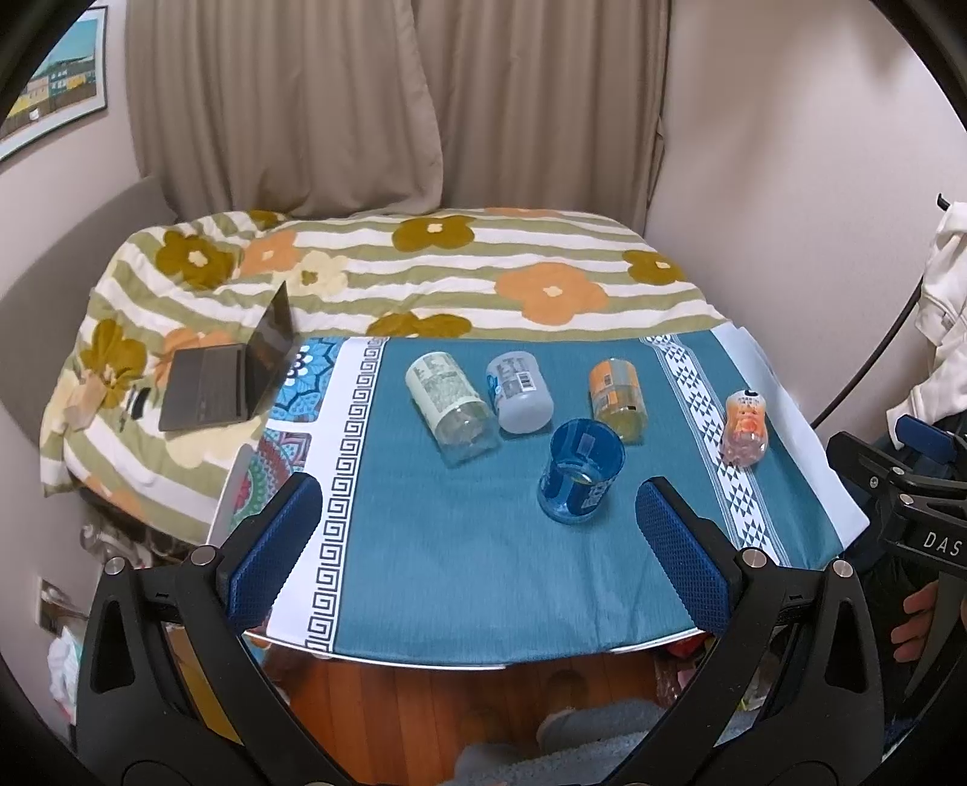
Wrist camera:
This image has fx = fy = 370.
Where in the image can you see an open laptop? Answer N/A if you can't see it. (236,375)
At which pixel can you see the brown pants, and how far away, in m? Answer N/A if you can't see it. N/A
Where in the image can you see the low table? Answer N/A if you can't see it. (460,581)
